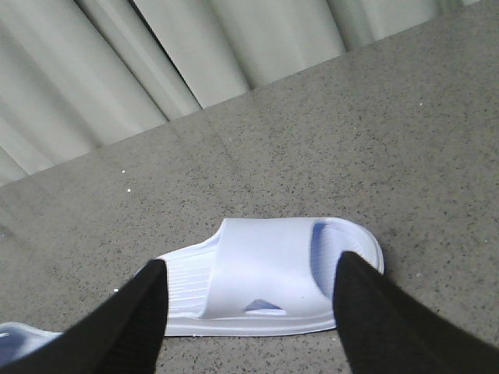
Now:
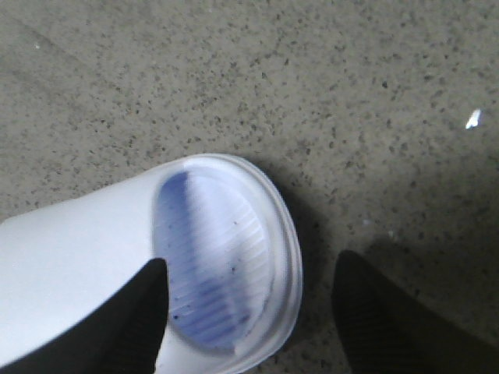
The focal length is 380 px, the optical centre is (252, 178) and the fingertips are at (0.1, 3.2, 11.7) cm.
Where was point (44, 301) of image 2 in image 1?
[252, 251]
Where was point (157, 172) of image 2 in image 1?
[312, 219]
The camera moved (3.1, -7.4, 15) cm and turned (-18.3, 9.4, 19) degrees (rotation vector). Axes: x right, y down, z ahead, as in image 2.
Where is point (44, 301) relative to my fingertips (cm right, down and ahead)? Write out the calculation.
Match in image 1: (252, 251)
Lens distortion: small
Corrected for the turn = (252, 251) rotated by (18.3, -9.4, -19) degrees = (194, 137)
Parallax in y = 137 − 301 = -164 px
Pixels from centre = 137 − 178 = -41 px
Depth = (focal length × move down − pixels from centre × move ahead) ÷ parallax = (380 × (-7.4) − (-41) × 15) ÷ (-164) = (-2812 − (-615)) ÷ (-164) = -2197 ÷ (-164) = 13.4 cm
Right of the camera = (x − centre x) × depth ÷ focal length = (44 − 252) × 13.4 ÷ 380 = -7.3 cm
Down from the camera = (y − centre y) × depth ÷ focal length = (301 − 178) × 13.4 ÷ 380 = 4.3 cm
Offset = (right, down, depth) − fingertips = (-7.3, 4.3, 13.4) − (0.1, 3.2, 11.7) = (-7.4, 1.1, 1.7) cm
If I closed now, would that point be between the fingertips? no
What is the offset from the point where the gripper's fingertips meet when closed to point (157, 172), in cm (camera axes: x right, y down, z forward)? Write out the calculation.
Match in image 1: (312, 219)
Lens distortion: small
Corrected for the turn = (312, 219) rotated by (18.3, -9.4, -19) degrees = (240, 87)
Parallax in y = 87 − 172 = -85 px
Pixels from centre = 87 − 178 = -91 px
Depth = (focal length × move down − pixels from centre × move ahead) ÷ parallax = (380 × (-7.4) − (-91) × 15) ÷ (-85) = (-2812 − (-1365)) ÷ (-85) = -1447 ÷ (-85) = 17.0 cm
Right of the camera = (x − centre x) × depth ÷ focal length = (157 − 252) × 17.0 ÷ 380 = -4.2 cm
Down from the camera = (y − centre y) × depth ÷ focal length = (172 − 178) × 17.0 ÷ 380 = -0.3 cm
Offset = (right, down, depth) − fingertips = (-4.2, -0.3, 17.0) − (0.1, 3.2, 11.7) = (-4.3, -3.5, 5.3) cm
If I closed now, would that point be between the fingertips? no
